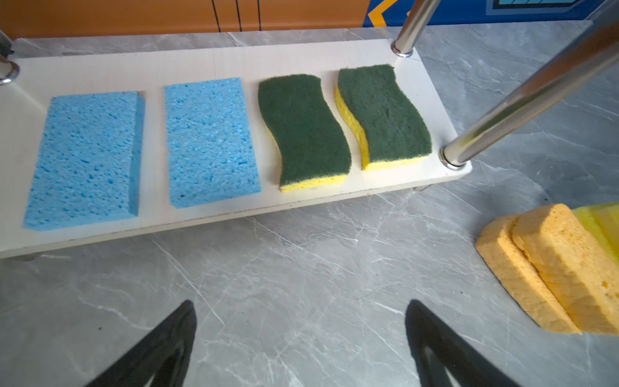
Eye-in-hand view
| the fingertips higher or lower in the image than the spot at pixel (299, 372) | higher |
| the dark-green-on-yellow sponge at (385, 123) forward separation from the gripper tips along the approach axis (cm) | 16.1 |
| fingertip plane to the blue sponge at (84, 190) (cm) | 10.2 |
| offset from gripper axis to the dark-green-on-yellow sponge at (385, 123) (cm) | right by 8.7 and up by 4.6 |
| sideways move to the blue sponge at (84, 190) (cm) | left by 17.9 |
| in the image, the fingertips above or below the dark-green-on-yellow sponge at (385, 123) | below |
